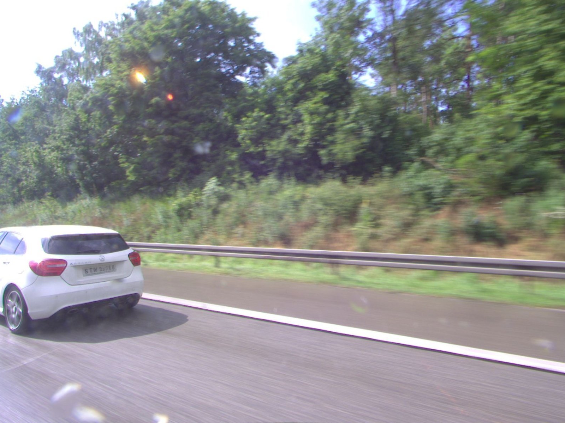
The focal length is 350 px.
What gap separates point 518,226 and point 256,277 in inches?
297

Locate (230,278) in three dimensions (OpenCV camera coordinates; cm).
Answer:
(-138, 171, 913)

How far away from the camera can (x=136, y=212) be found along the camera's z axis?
65.9 ft

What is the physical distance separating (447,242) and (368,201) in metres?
3.41

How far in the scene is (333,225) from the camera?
41.7 feet

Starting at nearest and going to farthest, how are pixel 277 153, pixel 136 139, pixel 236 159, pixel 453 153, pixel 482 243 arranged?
pixel 482 243 → pixel 453 153 → pixel 277 153 → pixel 236 159 → pixel 136 139

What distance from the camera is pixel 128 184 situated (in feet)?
75.4

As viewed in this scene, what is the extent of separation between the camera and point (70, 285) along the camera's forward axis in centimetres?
432

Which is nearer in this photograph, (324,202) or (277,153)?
(324,202)

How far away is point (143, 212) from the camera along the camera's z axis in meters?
19.8

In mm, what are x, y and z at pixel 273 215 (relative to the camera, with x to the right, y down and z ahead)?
(-358, 171, 13868)

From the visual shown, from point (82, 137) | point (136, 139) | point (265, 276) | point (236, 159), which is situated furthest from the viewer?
point (82, 137)

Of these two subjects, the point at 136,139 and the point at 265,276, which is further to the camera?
the point at 136,139

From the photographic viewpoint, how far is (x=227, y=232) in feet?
50.5

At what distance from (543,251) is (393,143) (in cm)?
741

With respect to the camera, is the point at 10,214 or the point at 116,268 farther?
the point at 10,214

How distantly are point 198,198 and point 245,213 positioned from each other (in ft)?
11.2

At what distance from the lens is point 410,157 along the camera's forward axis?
47.7ft

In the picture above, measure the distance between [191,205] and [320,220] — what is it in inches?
303

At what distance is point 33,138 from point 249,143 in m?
29.3

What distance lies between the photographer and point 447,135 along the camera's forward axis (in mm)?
12998

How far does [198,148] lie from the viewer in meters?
20.4

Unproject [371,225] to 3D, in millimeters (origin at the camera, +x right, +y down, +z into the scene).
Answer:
(3037, 456, 11812)
